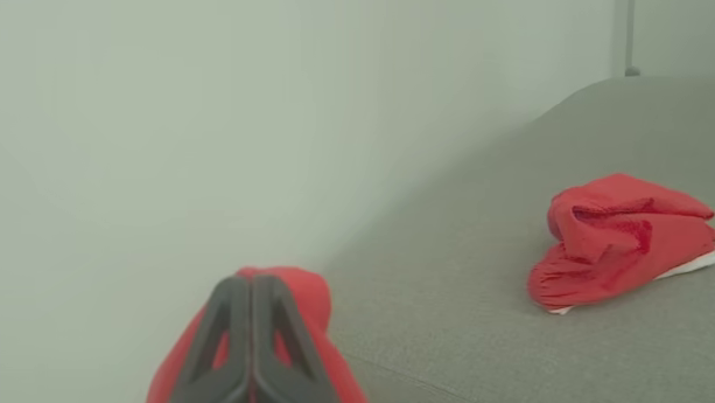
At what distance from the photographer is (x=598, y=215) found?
21.91 inches

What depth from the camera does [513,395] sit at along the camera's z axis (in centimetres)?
50.1

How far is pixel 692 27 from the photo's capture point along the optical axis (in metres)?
1.462

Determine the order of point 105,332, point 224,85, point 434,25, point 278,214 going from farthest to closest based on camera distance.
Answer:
1. point 434,25
2. point 278,214
3. point 224,85
4. point 105,332

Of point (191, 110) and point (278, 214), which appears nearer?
point (191, 110)

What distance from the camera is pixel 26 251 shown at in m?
0.547

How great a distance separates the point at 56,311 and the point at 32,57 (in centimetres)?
27.3

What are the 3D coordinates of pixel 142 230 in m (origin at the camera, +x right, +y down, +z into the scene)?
(-0.260, 0.035, 0.664)

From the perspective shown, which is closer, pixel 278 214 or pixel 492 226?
pixel 492 226

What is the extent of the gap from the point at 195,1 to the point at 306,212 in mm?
365

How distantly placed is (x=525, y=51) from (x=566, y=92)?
0.335 metres

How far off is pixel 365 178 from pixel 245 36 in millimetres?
365

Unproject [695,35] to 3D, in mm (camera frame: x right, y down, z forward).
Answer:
(785, -383, 1464)

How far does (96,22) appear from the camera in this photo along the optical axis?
0.580m

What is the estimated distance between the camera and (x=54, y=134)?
558mm

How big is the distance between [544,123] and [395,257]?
54.6cm

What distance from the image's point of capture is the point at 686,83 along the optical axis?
3.880 feet

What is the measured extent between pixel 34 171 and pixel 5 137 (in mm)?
45

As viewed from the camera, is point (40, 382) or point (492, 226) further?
point (492, 226)

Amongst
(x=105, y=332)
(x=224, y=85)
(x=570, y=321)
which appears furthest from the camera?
(x=224, y=85)

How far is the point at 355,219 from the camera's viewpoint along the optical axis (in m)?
1.016

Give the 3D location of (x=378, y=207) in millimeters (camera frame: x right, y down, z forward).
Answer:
(40, 12, 1070)

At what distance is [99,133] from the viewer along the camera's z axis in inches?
23.66
